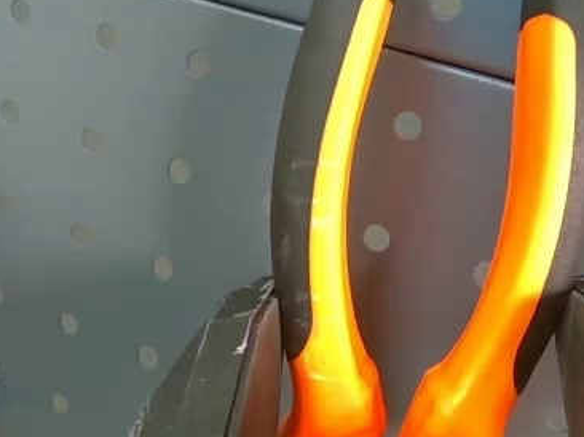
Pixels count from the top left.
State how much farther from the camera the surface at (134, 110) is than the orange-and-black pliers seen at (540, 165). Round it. ~2 in
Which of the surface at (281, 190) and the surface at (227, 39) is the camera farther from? the surface at (227, 39)
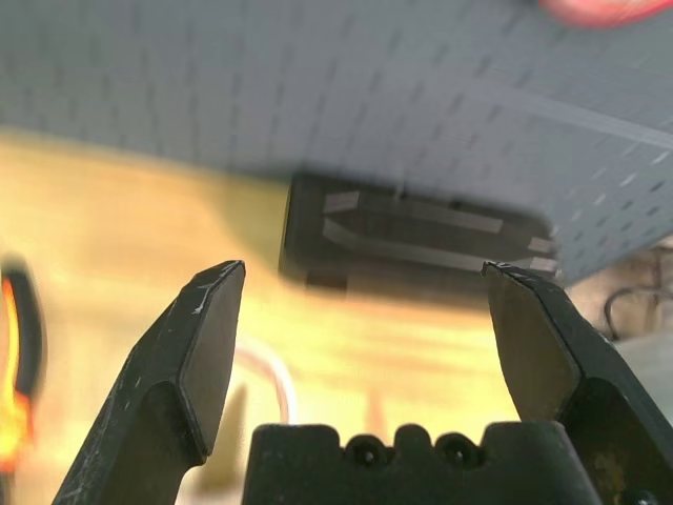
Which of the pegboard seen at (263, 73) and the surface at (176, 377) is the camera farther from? the pegboard seen at (263, 73)
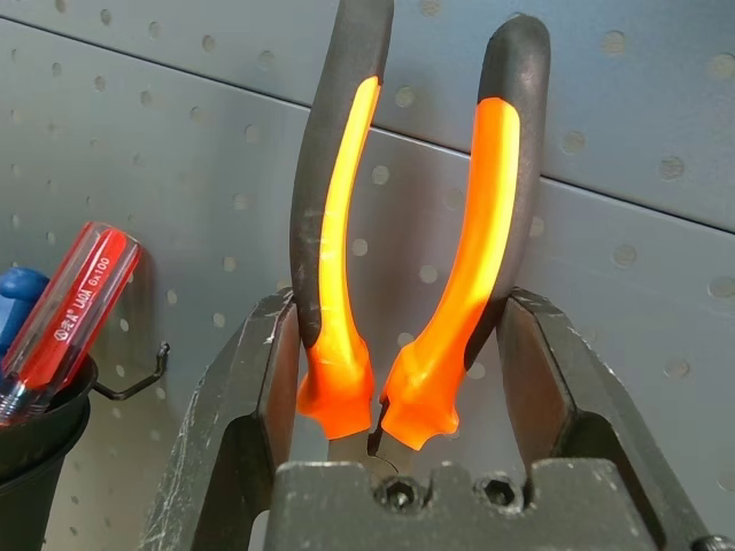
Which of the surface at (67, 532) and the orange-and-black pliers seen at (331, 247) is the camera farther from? the surface at (67, 532)
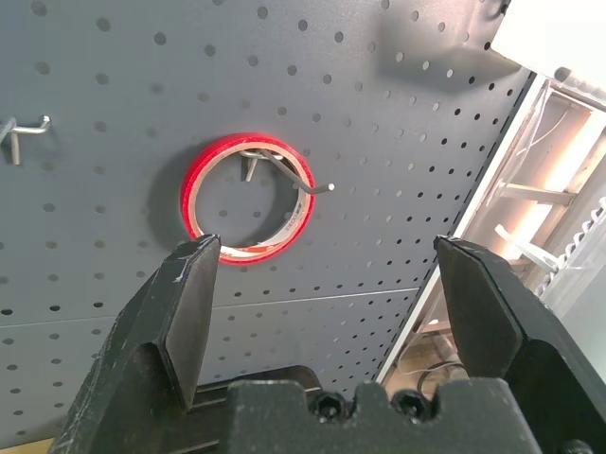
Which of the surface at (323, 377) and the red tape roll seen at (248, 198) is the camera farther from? the surface at (323, 377)
